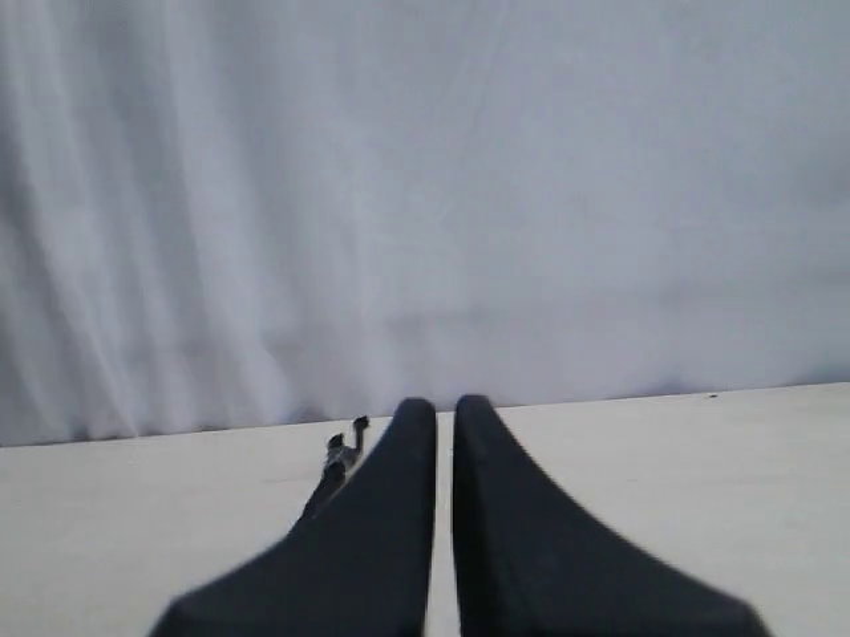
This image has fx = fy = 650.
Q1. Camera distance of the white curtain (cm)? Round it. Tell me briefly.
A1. I'd say 73 centimetres.

